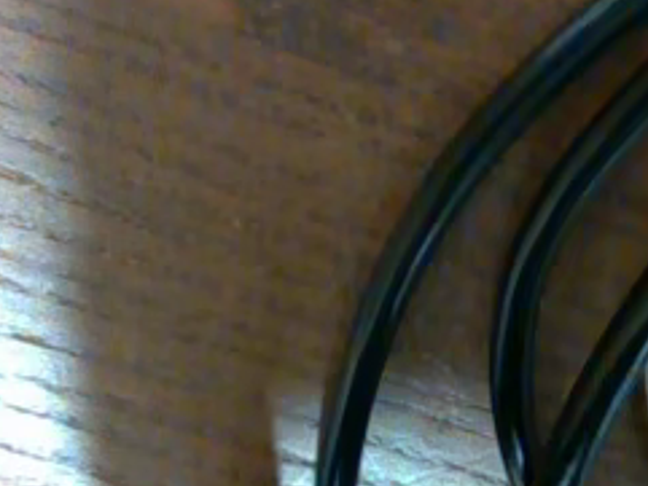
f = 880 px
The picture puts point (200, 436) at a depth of 9 centimetres.
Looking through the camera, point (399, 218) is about 8 centimetres away.
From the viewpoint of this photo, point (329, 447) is 9 centimetres away.
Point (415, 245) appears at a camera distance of 8 centimetres.
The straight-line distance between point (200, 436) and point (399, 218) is 3 centimetres.
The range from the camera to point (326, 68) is 8 centimetres.
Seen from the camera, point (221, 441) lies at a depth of 9 centimetres.
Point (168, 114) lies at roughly 8 centimetres from the camera.
